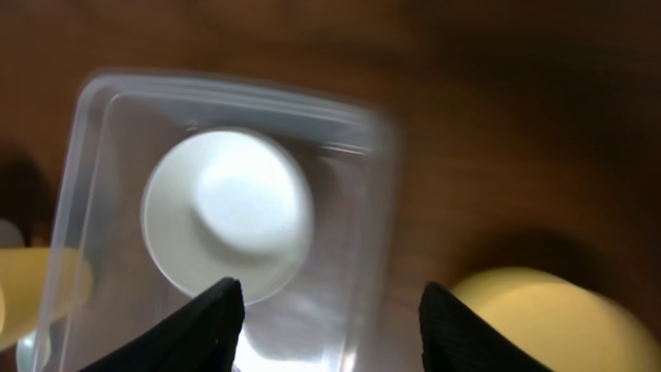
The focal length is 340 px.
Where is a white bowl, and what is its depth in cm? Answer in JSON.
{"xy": [228, 199], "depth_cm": 25.9}
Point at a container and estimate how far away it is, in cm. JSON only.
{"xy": [140, 112], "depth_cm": 31.0}
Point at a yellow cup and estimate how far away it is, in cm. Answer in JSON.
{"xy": [24, 261], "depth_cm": 25.6}
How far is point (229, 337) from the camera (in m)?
0.10
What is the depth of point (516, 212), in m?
0.26
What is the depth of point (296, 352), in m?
0.28
